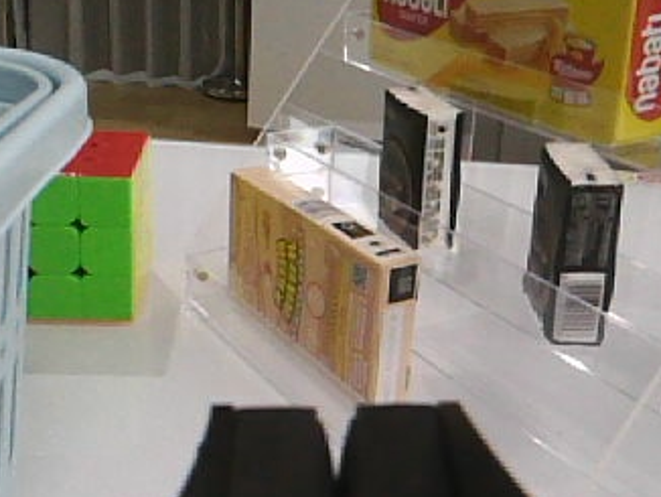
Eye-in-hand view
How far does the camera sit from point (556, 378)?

0.561 meters

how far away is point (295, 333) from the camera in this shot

0.549 meters

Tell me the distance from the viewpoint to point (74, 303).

0.576 meters

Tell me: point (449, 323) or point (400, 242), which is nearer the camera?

point (400, 242)

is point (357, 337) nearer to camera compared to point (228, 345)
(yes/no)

yes

